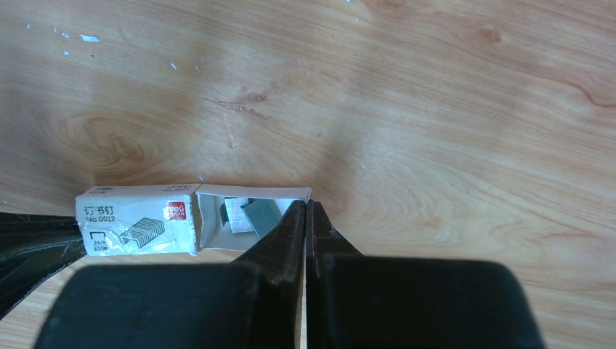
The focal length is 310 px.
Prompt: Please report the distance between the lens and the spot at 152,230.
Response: 14.5 centimetres

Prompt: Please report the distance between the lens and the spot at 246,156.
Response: 15.2 centimetres

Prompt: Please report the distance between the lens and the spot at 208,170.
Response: 15.5 centimetres

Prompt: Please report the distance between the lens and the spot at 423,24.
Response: 13.3 centimetres

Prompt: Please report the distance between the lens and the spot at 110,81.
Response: 14.3 centimetres

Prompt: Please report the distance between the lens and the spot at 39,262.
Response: 13.2 centimetres

